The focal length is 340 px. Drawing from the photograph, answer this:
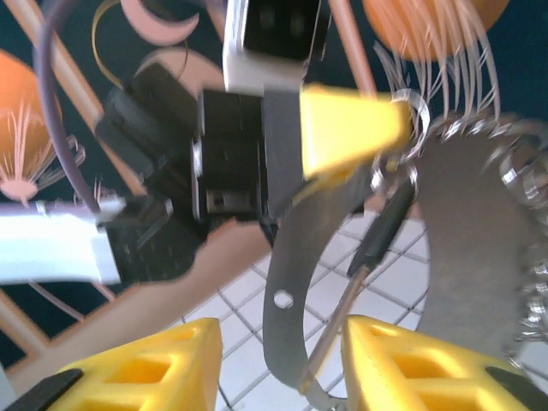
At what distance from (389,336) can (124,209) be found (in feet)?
0.780

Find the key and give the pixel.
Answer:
[382, 231]

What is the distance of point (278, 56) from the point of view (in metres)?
0.178

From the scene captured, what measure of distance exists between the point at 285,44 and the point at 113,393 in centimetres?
17.1

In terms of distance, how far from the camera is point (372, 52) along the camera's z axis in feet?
1.963

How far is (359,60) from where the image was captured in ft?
2.076

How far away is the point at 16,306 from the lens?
26.29 inches

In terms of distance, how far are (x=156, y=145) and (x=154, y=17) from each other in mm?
625

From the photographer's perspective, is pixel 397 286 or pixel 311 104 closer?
pixel 311 104

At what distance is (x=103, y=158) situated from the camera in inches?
27.68

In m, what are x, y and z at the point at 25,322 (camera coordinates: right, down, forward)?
(-0.504, 0.230, 0.679)

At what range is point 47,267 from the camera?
0.858 feet

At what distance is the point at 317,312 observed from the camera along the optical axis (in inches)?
23.88

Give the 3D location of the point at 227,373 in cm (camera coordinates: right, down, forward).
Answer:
(-7.9, 28.0, 57.2)

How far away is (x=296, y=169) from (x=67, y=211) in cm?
21.6

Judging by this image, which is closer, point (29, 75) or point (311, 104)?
point (311, 104)

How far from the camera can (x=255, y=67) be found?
0.181 metres

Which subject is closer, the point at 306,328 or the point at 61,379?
the point at 61,379
